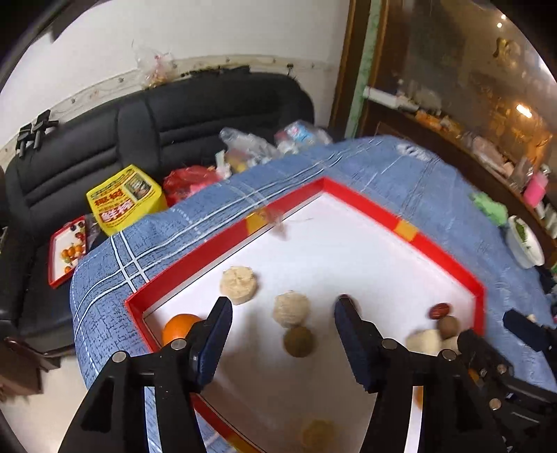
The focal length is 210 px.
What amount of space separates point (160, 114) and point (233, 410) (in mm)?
1028

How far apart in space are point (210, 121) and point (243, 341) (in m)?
1.00

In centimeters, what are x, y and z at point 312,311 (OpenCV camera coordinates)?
(2.6, 5.1, 16.3)

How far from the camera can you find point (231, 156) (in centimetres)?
77.9

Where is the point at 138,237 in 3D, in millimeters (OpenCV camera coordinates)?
(-142, -11, 182)

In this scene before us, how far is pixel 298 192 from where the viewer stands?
235 millimetres

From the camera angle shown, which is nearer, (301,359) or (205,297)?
(301,359)

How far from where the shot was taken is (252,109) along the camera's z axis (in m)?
0.91

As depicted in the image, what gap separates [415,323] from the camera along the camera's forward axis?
16.1 cm

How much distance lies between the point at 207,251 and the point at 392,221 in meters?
0.21

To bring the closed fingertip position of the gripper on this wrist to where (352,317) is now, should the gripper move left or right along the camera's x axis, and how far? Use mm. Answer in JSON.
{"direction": "right", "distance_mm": 34}

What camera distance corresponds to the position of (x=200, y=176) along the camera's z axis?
2.100 feet

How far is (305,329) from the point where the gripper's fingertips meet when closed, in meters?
0.03

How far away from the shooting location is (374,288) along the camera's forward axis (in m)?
0.18

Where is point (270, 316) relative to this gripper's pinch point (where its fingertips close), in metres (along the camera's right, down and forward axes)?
(-0.006, 0.018, 0.026)

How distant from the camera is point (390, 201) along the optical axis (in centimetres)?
29.2

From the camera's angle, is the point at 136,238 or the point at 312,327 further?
the point at 136,238

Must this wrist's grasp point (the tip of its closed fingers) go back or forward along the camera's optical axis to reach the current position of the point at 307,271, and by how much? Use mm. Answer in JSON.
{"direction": "forward", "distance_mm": 58}

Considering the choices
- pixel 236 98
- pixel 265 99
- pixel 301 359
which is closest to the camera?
pixel 301 359

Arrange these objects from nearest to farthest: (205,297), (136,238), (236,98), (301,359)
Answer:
1. (301,359)
2. (205,297)
3. (136,238)
4. (236,98)

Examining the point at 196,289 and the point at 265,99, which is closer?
the point at 196,289

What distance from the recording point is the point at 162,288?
0.467ft

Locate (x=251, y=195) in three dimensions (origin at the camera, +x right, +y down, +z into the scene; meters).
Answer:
(-0.033, -0.061, 0.243)

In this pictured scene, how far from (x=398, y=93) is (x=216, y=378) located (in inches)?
55.46

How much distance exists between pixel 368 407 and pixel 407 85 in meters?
1.40

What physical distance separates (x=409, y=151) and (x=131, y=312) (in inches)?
26.53

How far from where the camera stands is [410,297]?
180 mm
